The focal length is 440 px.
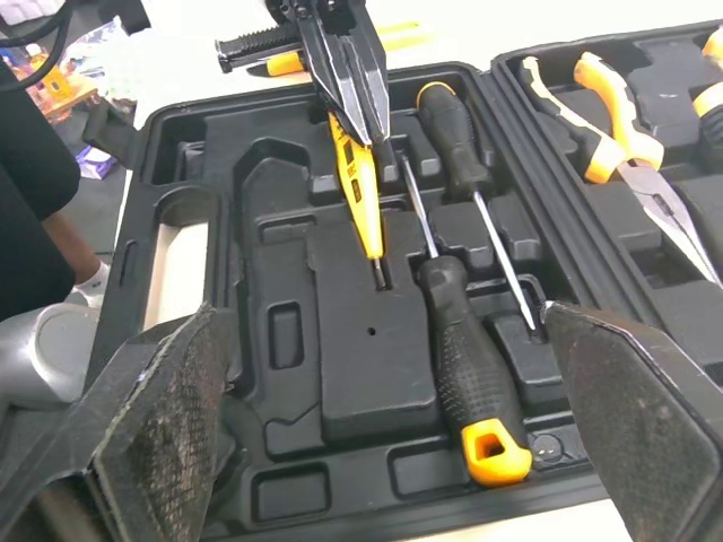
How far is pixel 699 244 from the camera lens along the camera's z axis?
175mm

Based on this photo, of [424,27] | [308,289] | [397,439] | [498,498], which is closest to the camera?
[498,498]

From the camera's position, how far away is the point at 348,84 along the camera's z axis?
0.688ft

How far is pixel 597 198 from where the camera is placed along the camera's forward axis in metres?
0.19

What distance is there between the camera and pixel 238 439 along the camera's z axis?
0.499ft

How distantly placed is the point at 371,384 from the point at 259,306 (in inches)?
2.45

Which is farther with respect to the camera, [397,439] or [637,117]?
[637,117]

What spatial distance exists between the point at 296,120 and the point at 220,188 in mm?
59

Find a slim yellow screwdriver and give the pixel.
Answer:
[359, 186]

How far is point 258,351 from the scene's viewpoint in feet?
0.57

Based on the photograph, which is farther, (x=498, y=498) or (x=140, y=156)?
(x=140, y=156)

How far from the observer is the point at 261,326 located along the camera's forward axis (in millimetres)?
180

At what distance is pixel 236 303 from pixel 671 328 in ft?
0.51

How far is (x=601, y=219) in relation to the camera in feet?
0.57

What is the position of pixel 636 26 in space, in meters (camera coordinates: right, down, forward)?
(0.179, -0.163, 0.286)

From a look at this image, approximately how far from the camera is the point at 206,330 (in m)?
0.08

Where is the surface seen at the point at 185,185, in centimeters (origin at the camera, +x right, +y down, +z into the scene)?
(-8.3, -4.2, 20.6)

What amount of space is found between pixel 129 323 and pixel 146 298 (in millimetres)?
13
